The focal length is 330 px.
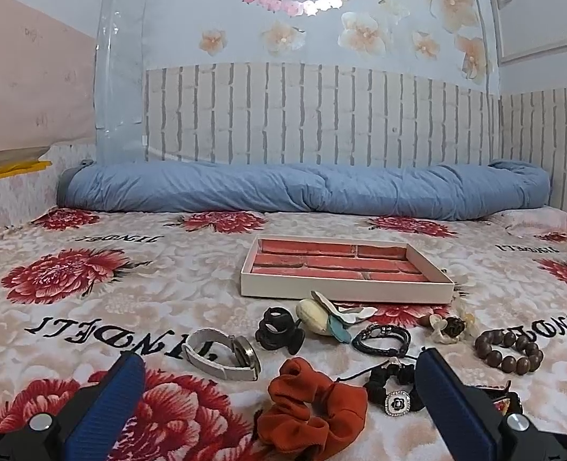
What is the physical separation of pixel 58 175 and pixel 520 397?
1.42 m

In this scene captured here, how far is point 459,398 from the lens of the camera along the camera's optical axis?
7.6cm

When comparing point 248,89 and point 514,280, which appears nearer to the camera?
point 514,280

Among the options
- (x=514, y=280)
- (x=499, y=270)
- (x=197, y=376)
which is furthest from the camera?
(x=499, y=270)

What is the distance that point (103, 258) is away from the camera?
23.24 inches

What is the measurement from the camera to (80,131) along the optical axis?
3.894 ft

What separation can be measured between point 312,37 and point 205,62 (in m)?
0.51

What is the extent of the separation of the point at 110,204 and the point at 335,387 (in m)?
1.09

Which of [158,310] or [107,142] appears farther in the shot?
[107,142]

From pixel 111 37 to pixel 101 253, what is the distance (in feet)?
4.19

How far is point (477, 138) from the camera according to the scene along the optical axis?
1.48 m

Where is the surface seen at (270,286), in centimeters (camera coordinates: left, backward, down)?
(1.9, -46.2, 8.0)

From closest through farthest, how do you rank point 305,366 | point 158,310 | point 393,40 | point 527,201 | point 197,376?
point 305,366, point 197,376, point 158,310, point 527,201, point 393,40

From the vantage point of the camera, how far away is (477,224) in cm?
108.0

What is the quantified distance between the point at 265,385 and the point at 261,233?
581mm

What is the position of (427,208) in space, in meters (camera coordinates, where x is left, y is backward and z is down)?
(-0.508, -1.089, -0.085)

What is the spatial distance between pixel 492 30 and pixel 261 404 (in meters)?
2.06

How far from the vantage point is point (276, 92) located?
141.4 cm

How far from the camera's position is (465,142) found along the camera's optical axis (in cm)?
148.7

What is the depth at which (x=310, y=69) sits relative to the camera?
4.569 feet

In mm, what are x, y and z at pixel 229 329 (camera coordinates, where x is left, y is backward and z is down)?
(66, -382, 119)

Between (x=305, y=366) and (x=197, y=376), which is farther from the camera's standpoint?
(x=197, y=376)

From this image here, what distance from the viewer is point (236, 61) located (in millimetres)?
1369
